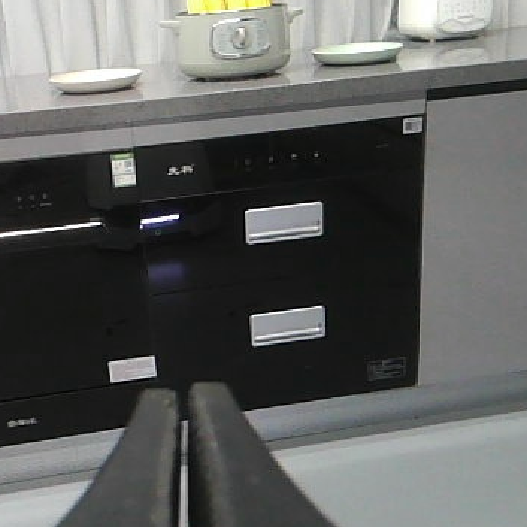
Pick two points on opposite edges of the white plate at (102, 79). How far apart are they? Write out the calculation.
True size ≈ 17.3 cm
Edge pixels: (51, 82), (136, 78)
Size in the image = sqrt((136 - 51)^2 + (82 - 78)^2) = 85 px
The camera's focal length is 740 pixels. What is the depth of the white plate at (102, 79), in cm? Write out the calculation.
Distance from the camera = focal length * true size / size in the image = 740 * 17.3 / 85 = 150.6 cm
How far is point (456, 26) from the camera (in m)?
1.853
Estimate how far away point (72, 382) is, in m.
1.572
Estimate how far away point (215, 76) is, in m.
1.521
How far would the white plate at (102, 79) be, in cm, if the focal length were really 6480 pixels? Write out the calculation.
Distance from the camera = focal length * true size / size in the image = 6480 * 17.3 / 85 = 1318.9 cm
